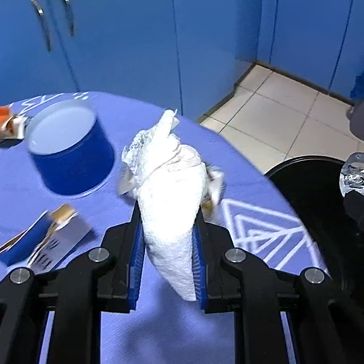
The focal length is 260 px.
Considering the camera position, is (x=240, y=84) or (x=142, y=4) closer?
(x=142, y=4)

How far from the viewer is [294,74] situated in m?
1.246

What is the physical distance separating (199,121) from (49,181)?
96.8 centimetres

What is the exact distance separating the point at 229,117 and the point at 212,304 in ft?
3.692

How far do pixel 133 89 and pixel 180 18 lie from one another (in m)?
0.265

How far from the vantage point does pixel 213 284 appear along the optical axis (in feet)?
0.240

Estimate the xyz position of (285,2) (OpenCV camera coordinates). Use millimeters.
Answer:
(526, -848, 958)

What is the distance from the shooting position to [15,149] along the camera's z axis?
0.834 feet

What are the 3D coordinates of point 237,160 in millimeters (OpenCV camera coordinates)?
(52, -19, 235)

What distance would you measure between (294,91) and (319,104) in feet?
0.506

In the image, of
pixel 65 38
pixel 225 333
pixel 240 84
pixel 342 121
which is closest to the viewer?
pixel 225 333

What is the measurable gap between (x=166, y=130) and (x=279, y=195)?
0.139m

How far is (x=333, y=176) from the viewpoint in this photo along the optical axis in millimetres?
325

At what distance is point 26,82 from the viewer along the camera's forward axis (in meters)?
0.401

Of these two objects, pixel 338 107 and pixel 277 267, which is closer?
pixel 277 267

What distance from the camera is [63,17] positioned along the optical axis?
38.6 cm

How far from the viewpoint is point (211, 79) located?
989mm

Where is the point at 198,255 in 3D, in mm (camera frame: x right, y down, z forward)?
(6, 25, 86)

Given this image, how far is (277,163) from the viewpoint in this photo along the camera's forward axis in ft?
3.182

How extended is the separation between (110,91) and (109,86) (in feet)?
0.053

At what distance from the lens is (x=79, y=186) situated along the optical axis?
214 millimetres

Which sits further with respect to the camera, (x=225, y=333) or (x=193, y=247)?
(x=225, y=333)

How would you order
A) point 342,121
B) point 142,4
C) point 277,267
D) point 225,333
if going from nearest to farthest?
1. point 225,333
2. point 277,267
3. point 142,4
4. point 342,121
